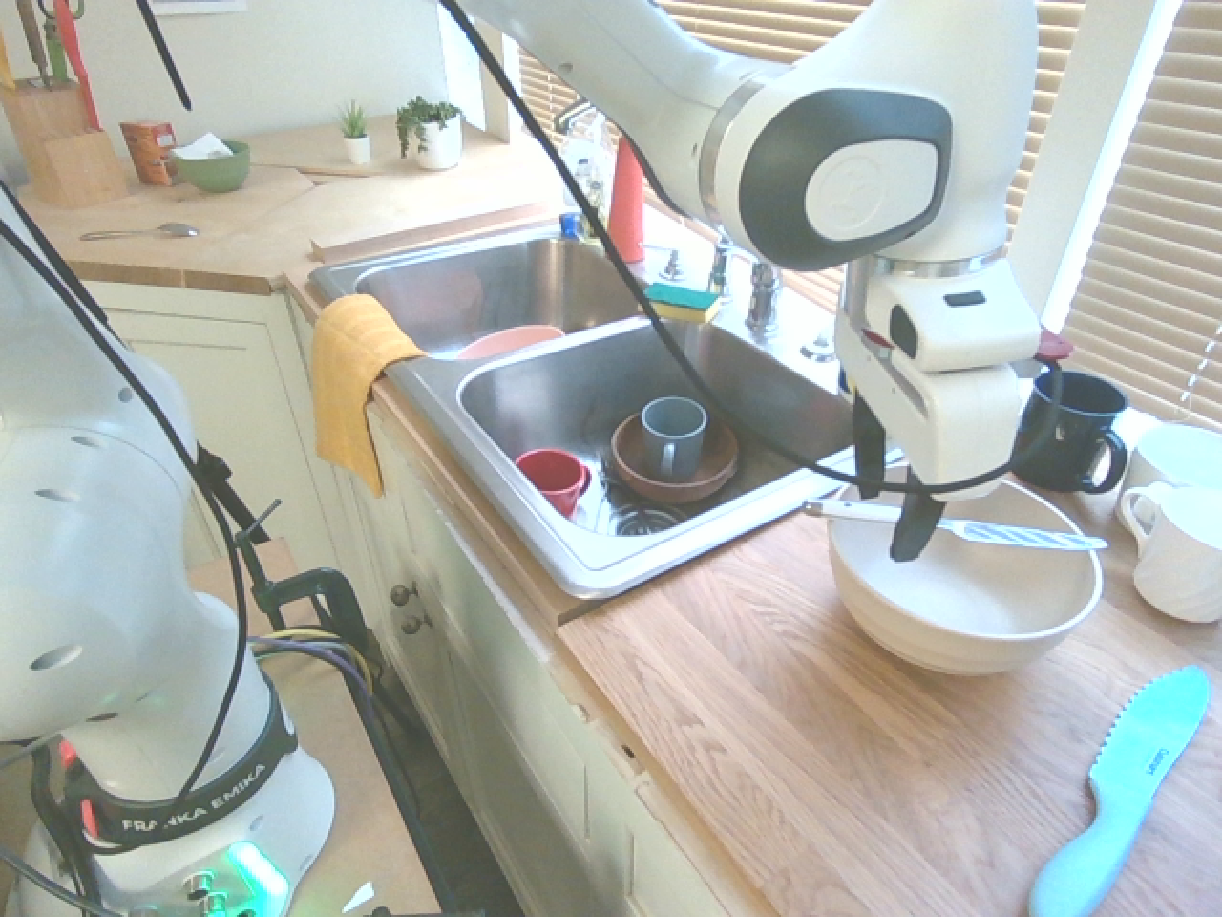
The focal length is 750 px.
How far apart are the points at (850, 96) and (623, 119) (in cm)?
14.2
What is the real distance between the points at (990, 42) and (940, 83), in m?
0.027
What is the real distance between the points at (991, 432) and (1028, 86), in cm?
17.1
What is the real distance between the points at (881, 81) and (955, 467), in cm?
20.1
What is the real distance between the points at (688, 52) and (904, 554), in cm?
34.7
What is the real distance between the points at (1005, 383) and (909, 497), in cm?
11.2
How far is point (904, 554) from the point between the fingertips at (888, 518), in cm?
4.8
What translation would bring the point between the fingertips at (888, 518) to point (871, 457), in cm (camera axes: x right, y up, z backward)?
-0.7, 4.6, -1.6
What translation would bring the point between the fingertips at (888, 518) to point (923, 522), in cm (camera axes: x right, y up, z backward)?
-0.2, 0.3, 6.6
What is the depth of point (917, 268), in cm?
41.1
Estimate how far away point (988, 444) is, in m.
0.406
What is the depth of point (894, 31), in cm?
34.8
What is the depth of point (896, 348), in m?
0.433
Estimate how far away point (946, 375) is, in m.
0.399
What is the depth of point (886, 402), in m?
0.486
